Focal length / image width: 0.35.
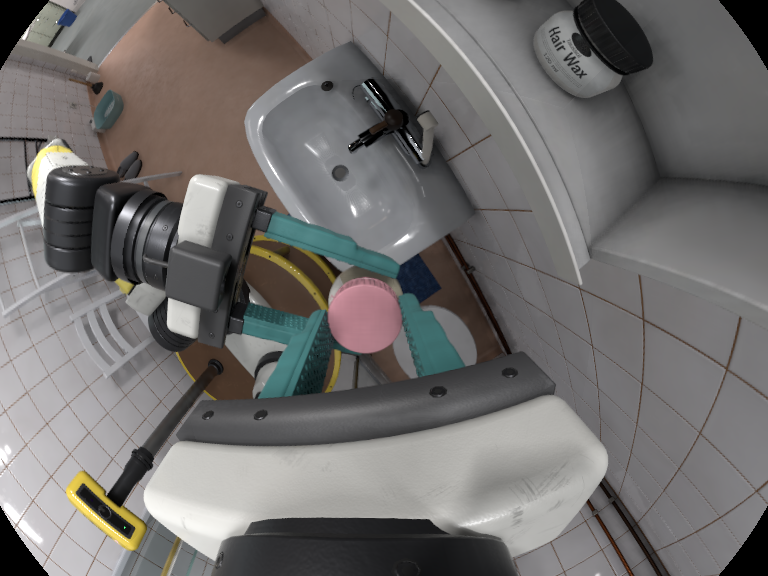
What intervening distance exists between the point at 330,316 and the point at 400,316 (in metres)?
0.047

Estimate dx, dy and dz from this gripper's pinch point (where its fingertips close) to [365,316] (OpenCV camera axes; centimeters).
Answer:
(0.1, -0.2, -0.8)

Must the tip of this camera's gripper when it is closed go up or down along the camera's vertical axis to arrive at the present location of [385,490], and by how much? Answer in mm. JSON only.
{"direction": "down", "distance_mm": 16}

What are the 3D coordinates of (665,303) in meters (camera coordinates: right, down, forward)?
(0.336, 0.019, 0.189)

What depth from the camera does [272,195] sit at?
1391 millimetres

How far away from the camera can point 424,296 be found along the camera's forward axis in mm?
1604

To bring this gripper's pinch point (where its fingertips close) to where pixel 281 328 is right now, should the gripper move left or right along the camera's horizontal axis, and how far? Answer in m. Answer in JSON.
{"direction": "left", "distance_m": 0.062}

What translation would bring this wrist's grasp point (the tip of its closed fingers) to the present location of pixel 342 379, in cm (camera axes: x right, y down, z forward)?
(-25.2, 56.2, 143.1)

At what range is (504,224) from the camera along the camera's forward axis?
562 millimetres

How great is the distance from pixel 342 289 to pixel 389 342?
49mm

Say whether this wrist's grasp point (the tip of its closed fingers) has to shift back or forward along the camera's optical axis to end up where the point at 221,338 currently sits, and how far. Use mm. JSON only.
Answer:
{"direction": "back", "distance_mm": 25}

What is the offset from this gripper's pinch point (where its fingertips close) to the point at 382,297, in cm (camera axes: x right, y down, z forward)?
(1.2, -1.5, -1.1)

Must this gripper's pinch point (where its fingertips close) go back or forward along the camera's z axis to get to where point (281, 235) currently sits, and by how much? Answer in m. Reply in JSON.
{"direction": "back", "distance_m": 0.025}

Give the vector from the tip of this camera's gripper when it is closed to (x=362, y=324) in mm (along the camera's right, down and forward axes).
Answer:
(-2, 4, -7)

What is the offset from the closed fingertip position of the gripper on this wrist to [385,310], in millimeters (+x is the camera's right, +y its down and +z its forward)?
(14, -6, -9)

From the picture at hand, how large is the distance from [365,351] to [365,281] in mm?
49

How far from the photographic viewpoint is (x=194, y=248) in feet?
0.405

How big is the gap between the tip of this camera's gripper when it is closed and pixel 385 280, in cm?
3.3

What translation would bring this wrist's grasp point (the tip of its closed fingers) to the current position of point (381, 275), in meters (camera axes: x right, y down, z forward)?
(0.011, -0.030, 0.015)

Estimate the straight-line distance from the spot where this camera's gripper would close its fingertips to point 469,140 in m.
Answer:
0.454
